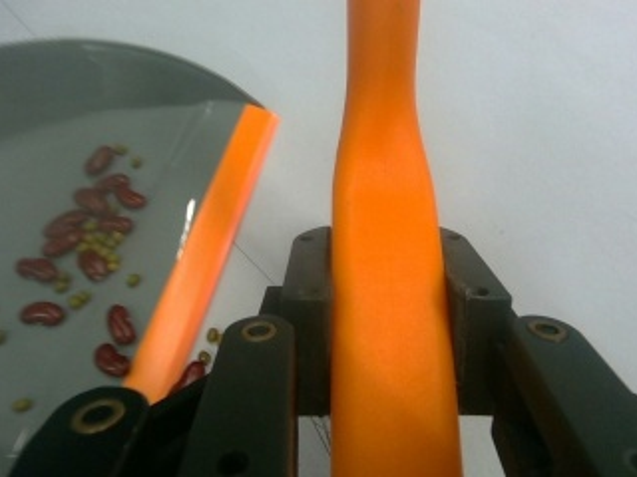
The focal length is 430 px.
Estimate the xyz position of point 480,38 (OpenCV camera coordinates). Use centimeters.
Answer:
(9.4, -11.6, 24.5)

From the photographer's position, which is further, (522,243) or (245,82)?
(245,82)

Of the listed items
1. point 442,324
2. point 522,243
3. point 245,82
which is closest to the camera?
point 442,324

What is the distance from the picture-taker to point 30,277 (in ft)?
0.594

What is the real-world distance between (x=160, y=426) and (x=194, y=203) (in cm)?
14.3

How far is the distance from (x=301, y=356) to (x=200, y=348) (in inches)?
3.94

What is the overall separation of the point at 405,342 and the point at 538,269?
12.9 cm

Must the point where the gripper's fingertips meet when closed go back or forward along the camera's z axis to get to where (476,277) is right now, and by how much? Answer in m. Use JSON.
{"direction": "back", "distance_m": 0.031}

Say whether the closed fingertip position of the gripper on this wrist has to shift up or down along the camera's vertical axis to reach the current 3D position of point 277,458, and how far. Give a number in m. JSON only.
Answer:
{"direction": "down", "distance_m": 0.018}

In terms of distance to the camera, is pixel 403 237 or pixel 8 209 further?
pixel 8 209

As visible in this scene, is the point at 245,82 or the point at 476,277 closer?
the point at 476,277

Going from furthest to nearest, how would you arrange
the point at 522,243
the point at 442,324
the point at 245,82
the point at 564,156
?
the point at 245,82 > the point at 564,156 > the point at 522,243 > the point at 442,324

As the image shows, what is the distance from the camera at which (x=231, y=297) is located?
17.6 cm

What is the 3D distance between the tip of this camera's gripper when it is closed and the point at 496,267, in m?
0.091

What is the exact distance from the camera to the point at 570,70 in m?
0.233

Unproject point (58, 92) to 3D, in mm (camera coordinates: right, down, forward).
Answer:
(-135, -76, 230)

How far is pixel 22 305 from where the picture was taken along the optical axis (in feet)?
0.577

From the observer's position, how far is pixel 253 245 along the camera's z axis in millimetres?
186

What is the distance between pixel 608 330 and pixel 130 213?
0.675ft

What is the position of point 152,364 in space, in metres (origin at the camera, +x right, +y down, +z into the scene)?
(-0.059, 0.045, 0.156)

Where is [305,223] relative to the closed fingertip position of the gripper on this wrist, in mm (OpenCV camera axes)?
(-19, -13, 79)

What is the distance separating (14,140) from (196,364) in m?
0.149

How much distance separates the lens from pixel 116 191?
0.200m

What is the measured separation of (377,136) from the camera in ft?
0.347

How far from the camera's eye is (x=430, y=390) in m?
0.072

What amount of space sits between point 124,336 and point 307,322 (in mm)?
119

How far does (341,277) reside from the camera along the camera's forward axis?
0.281 feet
